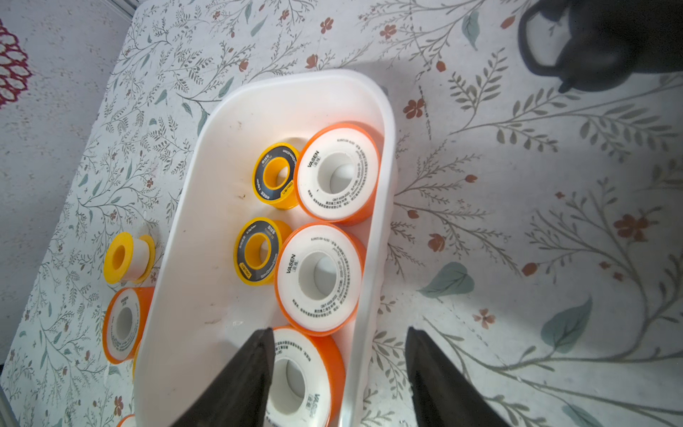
An arm moving in from the image's right side grabs the first object it reaches horizontally. Which is it, the orange spool at (131,301) or the yellow spool at (278,157)?
Answer: The yellow spool
A horizontal scan of the image sees the orange spool at (131,301) before the yellow spool at (278,157). At which edge, left or right, does the scan finish?
Answer: Right
If the image is read out row by row starting from the top, is the yellow spool at (278,157) reached after the orange spool at (131,301)?
Answer: No
